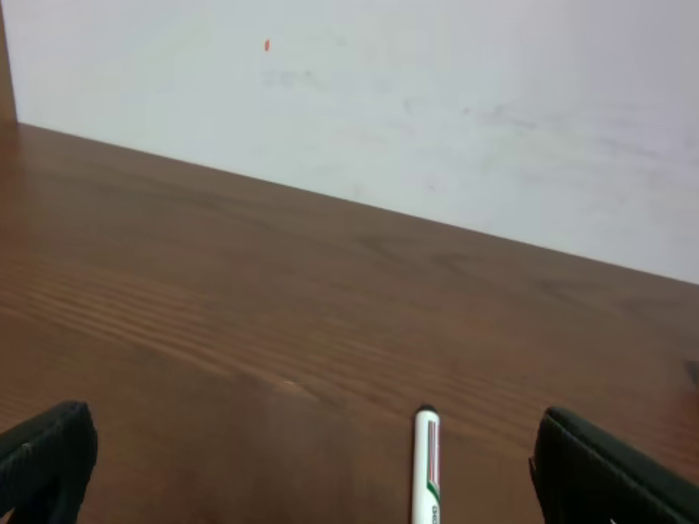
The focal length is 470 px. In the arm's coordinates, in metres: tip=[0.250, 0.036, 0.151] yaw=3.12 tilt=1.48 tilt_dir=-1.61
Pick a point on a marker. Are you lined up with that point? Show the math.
Marker: pixel (425, 481)
Where the gripper would land if lowered straight down: below the image
Error right in the image ≈ 0.093 m
Error up in the image ≈ 0.101 m
Image right, in the arm's axes = (cos(yaw), sin(yaw)) = (cos(3.12), sin(3.12)) = (-1.000, 0.022)
Image up, in the arm's axes = (-sin(yaw), cos(yaw)) = (-0.022, -1.000)
Move = error right * image right + error up * image up = 0.093 * (-1.000, 0.022) + 0.101 * (-0.022, -1.000) = (-0.095, -0.099) m
New position = tip + move = (0.250, 0.036) + (-0.095, -0.099) = (0.155, -0.063) m
Length of the move = sqrt((-0.095)^2 + (-0.099)^2) = 0.137 m
Lined up (within 0.02 m)? 0.137 >= 0.02, so no
